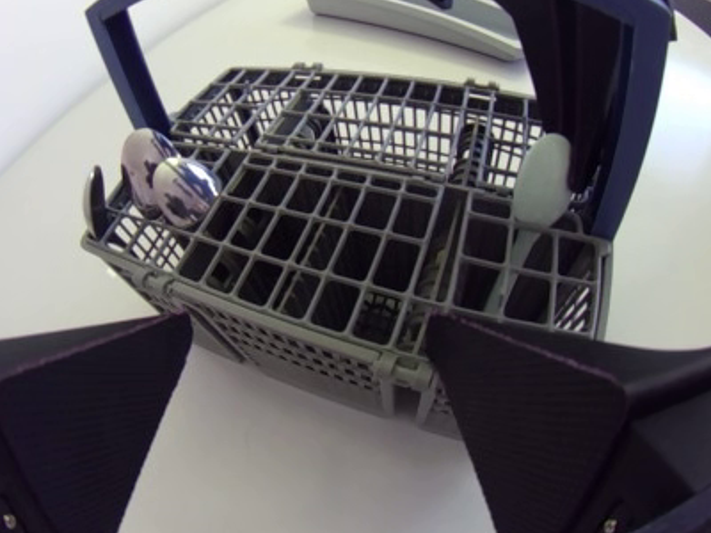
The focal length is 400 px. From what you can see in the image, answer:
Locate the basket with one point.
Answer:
[345, 270]

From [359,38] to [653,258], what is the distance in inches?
16.55

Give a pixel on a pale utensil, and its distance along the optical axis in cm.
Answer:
[546, 180], 12.6 cm

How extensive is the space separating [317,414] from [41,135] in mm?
586

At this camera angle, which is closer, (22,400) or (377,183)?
(22,400)

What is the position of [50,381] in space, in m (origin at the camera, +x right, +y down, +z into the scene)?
(-0.044, 0.019, 0.045)

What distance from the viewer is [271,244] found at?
0.16 metres

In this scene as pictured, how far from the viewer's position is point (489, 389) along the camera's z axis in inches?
3.12

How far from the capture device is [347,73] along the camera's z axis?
196mm

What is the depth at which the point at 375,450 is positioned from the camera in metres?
0.21

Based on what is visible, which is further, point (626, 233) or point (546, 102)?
point (626, 233)

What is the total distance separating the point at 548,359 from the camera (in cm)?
6.1

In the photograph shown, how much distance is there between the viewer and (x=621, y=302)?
235 mm

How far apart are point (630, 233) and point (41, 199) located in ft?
1.96

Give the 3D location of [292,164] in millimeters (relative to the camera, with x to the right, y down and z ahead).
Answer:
(-27, -43, 166)

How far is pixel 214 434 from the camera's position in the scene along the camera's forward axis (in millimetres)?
222

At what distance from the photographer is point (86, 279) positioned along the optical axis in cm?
29.5

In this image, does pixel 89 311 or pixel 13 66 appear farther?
pixel 13 66

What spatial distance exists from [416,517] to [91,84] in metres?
0.71
